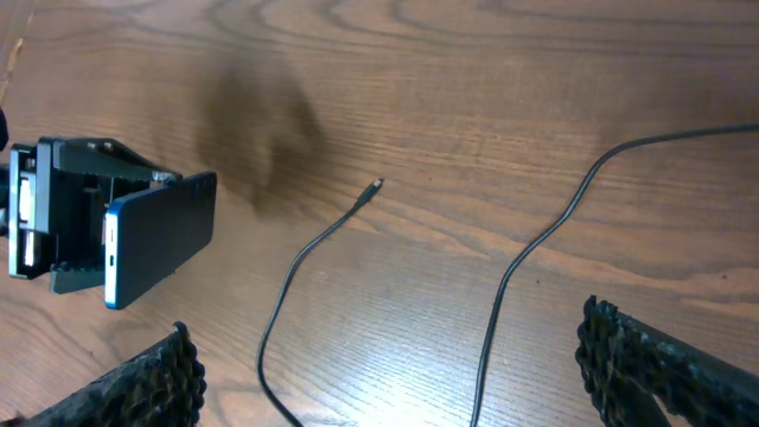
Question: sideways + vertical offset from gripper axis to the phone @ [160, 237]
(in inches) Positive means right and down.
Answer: [-6.4, 2.6]

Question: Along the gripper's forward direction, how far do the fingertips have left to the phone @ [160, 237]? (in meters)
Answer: 0.182

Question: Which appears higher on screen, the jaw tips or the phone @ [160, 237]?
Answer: the phone @ [160, 237]

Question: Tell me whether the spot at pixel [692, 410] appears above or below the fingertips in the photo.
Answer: below

